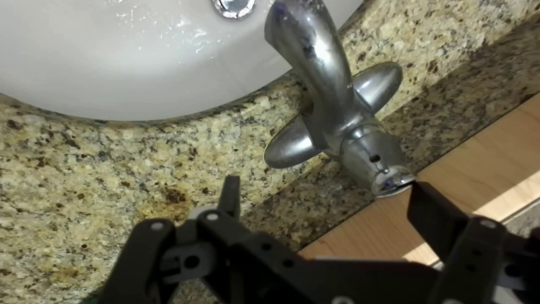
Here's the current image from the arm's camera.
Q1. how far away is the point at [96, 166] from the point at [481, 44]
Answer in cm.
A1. 40.7 cm

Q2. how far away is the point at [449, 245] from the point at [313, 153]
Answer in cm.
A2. 20.2 cm

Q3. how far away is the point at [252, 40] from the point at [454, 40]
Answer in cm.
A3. 22.3 cm

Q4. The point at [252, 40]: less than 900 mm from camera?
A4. Yes

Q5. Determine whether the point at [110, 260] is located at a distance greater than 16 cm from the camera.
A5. Yes

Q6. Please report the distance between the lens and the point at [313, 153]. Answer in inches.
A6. 12.7 in

